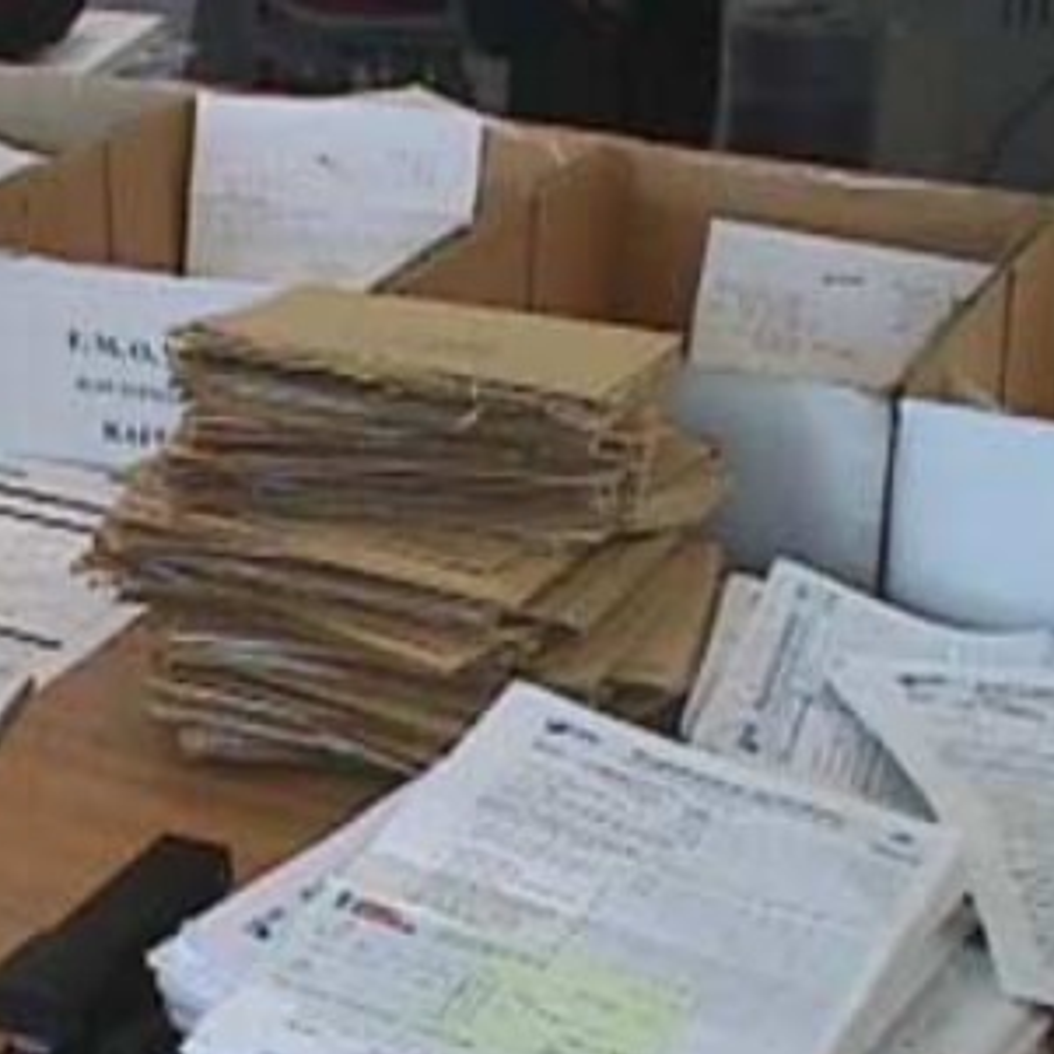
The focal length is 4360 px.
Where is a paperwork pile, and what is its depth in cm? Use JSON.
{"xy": [411, 530], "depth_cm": 236.9}
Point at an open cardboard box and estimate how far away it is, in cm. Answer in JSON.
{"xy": [89, 295], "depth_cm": 273.2}
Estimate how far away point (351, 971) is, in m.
2.039
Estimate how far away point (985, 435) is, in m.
2.430
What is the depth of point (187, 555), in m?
2.395
